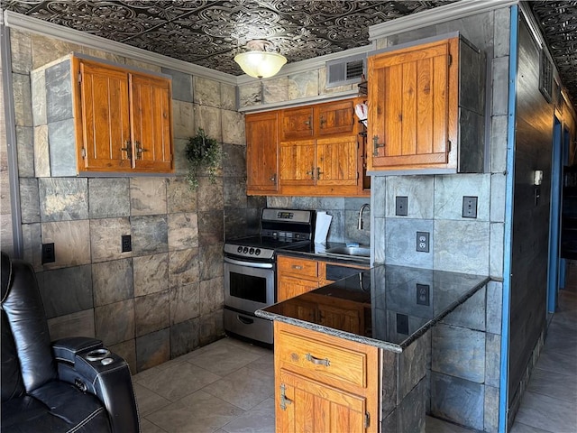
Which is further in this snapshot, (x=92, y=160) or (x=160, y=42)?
(x=160, y=42)

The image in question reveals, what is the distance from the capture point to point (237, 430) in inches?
100

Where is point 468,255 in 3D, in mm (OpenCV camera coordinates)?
(1098, 239, 2467)

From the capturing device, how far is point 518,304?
2.60 metres

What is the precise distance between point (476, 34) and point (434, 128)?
2.39ft

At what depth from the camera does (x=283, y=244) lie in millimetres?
3885

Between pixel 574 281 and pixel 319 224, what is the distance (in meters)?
4.67

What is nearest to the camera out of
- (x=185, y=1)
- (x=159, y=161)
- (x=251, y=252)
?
(x=185, y=1)

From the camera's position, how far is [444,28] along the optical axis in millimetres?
2471

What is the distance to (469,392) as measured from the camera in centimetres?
253

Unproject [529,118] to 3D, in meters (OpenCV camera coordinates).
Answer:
(1.59, -0.65, 2.67)

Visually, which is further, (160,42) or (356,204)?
(356,204)

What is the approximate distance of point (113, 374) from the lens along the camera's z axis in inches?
77.8

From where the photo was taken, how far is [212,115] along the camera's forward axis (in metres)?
3.86

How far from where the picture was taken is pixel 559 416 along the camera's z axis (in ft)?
8.65

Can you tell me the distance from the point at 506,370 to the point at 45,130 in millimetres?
3232

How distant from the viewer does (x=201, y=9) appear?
2.44 meters

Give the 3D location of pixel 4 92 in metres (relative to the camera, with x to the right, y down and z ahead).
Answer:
(-1.78, -0.77, 2.52)

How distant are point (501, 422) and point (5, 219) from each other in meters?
3.29

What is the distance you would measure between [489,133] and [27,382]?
289 cm

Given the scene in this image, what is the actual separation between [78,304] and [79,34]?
190 cm

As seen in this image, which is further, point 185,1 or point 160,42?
point 160,42

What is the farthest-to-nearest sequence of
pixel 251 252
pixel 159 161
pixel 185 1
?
pixel 251 252 > pixel 159 161 > pixel 185 1
